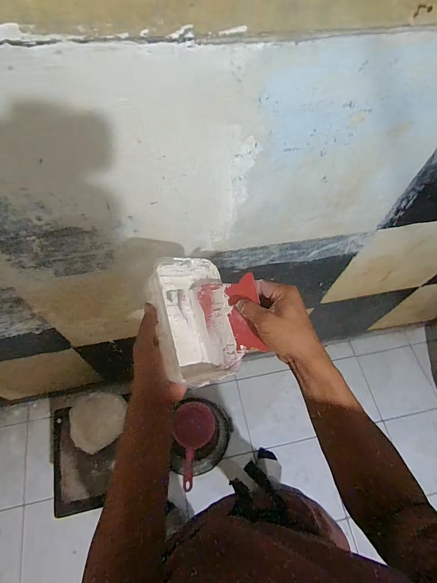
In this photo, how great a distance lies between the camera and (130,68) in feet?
1.134

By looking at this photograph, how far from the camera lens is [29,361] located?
1075mm

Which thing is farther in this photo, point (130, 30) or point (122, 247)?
point (122, 247)

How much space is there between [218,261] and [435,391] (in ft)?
4.439

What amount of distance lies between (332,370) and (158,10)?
42.0cm

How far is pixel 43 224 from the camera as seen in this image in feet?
1.668

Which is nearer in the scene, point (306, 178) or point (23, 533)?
point (306, 178)

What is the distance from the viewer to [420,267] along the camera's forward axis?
0.965 metres

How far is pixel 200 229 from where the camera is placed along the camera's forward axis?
0.608m

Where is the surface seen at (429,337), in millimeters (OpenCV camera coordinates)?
(1019, 222, 1558)

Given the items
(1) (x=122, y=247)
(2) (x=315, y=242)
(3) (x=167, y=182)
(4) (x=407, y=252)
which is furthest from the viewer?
(4) (x=407, y=252)

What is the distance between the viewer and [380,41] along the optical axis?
374 millimetres

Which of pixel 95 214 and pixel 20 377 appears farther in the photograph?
pixel 20 377

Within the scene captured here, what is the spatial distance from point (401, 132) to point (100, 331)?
2.655ft

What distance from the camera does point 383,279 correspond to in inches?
38.86

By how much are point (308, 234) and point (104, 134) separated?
44.7cm

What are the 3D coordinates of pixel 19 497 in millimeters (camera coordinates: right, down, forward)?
(-715, 739, 1160)

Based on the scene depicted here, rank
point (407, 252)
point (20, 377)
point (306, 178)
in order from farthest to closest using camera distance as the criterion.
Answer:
point (20, 377), point (407, 252), point (306, 178)

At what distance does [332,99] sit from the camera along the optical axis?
0.426m

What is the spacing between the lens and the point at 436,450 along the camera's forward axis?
54.14 inches

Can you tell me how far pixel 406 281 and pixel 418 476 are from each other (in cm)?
90.4

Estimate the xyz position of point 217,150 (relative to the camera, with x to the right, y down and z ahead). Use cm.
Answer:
(-0.1, -19.9, 45.6)

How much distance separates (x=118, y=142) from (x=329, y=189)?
36.7 centimetres
